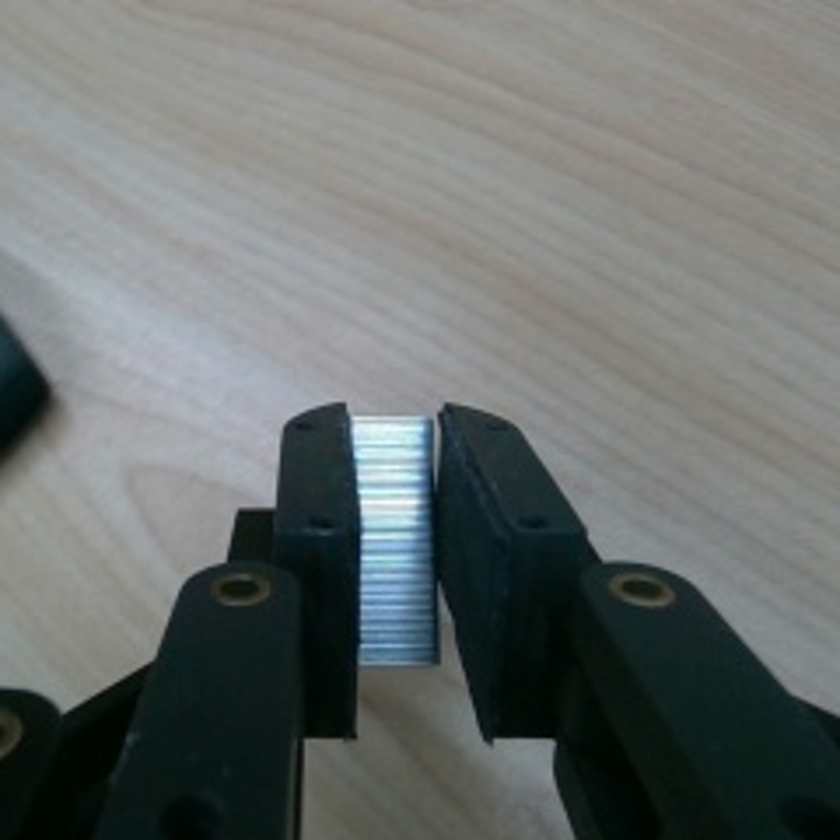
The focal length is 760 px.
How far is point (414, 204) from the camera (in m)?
0.164
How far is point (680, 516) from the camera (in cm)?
13.5
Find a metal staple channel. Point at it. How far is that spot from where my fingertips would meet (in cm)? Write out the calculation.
Where the fingertips would meet: at (388, 463), depth ≈ 11.2 cm
Metal staple channel: at (393, 439), depth ≈ 10.6 cm
Ahead = object depth - fingertip depth = 10.6 - 11.2 = -0.6 cm
Right of the fingertips ≈ 0.0 cm
Down from the fingertips ≈ -0.4 cm
Total distance = sqrt(ahead^2 + right^2 + down^2) = sqrt((-0.6)^2 + 0.0^2 + (-0.4)^2) = 0.7 cm
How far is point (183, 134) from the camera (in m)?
0.175
